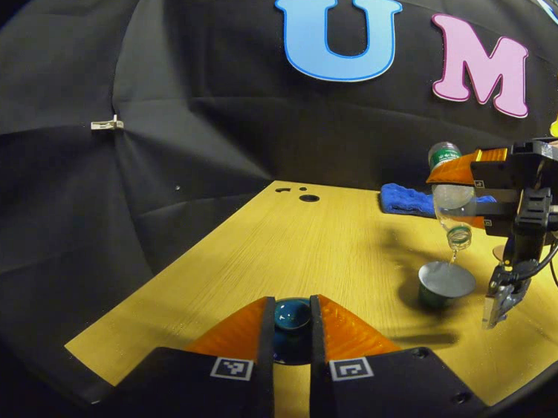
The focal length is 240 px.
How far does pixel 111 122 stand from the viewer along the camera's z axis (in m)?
0.472

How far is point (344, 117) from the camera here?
56.0 centimetres

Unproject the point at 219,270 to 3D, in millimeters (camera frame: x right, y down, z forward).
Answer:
(-86, 102, 323)

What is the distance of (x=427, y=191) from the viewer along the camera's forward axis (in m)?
0.613

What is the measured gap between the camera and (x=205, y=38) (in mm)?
489

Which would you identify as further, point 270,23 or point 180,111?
point 180,111

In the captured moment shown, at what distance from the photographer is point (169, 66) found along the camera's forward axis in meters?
0.524

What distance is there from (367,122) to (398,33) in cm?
30.6

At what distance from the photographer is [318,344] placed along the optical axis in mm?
89

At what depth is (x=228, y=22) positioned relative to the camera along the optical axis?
1.479 feet

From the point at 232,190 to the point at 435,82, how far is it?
71.0 centimetres

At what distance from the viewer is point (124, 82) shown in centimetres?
46.6

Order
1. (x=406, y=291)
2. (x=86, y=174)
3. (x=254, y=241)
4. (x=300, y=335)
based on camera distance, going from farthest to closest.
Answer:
1. (x=86, y=174)
2. (x=254, y=241)
3. (x=406, y=291)
4. (x=300, y=335)

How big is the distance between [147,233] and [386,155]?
0.754 metres

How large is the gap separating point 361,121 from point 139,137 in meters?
0.623

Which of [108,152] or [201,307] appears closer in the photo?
[201,307]

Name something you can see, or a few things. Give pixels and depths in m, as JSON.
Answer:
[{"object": "teacup lid", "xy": [292, 315], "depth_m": 0.126}]

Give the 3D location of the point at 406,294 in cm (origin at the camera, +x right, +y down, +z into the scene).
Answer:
(16.9, 13.5, 26.5)
